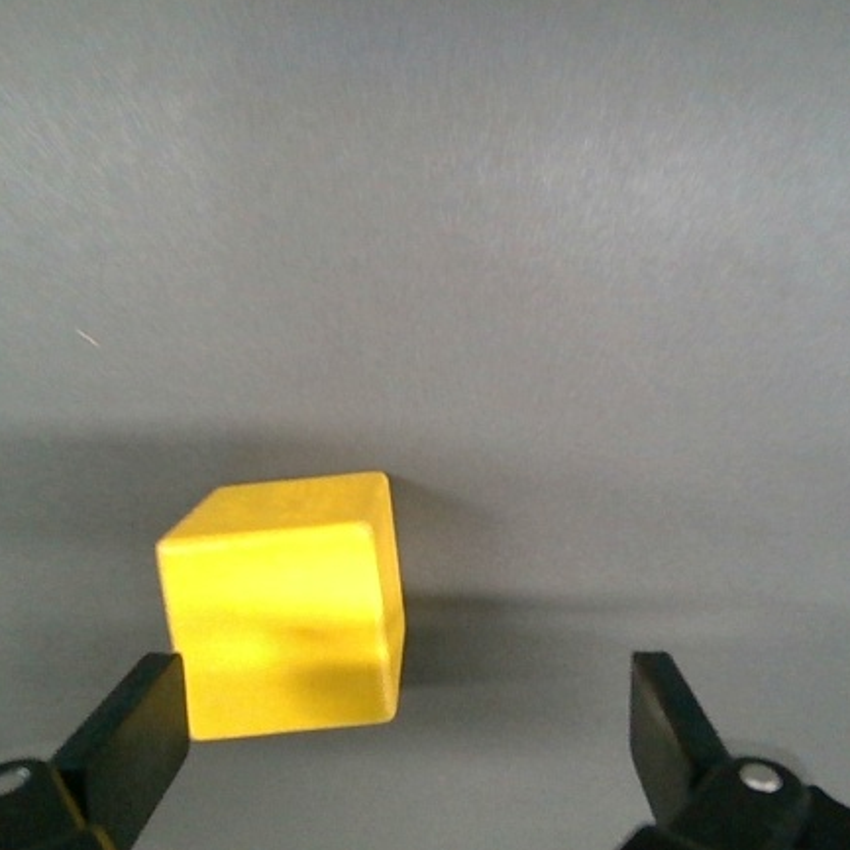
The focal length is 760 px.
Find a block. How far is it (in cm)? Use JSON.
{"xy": [287, 607], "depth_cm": 16.9}
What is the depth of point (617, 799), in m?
0.24
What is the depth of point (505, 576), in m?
0.23
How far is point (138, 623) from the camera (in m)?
0.23
